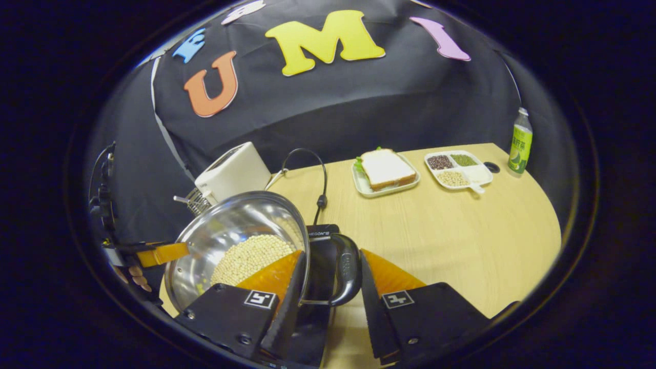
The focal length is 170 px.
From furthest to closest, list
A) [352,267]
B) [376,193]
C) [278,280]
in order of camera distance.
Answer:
1. [376,193]
2. [352,267]
3. [278,280]

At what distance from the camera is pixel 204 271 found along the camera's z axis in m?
0.183

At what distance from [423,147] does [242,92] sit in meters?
0.737

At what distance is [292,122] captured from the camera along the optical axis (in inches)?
21.22

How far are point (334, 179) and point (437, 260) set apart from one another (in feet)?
1.128

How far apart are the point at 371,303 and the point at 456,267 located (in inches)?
7.67

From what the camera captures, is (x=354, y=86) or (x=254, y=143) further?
(x=254, y=143)

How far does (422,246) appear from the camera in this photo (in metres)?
0.215

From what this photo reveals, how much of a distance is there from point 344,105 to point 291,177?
0.332m

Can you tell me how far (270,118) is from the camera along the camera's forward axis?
20.82 inches

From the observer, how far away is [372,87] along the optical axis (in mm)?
440

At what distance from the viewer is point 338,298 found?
93mm

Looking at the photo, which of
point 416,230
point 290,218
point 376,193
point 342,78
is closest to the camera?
point 290,218

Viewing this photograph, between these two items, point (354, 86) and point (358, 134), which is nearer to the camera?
point (354, 86)

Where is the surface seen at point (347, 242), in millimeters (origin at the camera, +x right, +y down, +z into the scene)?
(16, 53, 138)

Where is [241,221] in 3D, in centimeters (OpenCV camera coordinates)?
(-14.3, 6.1, 23.8)

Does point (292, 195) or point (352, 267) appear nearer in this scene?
point (352, 267)

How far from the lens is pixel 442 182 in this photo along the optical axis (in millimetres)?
299

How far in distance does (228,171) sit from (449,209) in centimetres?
49.9

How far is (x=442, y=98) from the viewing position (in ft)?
1.327

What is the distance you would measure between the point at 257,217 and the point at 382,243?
0.204 m

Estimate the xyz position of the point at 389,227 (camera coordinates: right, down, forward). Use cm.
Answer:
(10.6, 7.8, 27.1)

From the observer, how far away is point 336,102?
1.602ft
